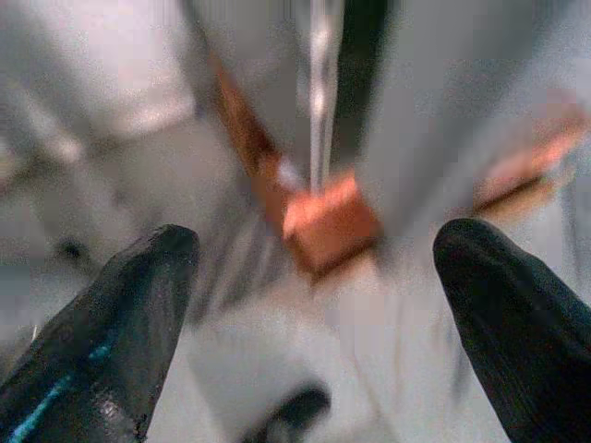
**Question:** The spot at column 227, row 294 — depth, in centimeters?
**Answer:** Close to 73.1 centimeters.

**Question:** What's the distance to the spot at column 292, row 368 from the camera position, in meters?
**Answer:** 0.676 meters from the camera.

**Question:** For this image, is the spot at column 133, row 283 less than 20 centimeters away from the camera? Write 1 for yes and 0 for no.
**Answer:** 1

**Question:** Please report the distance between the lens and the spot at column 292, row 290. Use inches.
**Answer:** About 28.7 inches.

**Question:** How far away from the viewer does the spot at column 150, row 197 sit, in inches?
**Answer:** Somewhere near 33.0 inches.

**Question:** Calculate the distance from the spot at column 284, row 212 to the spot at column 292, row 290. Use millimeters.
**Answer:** It's about 175 millimeters.

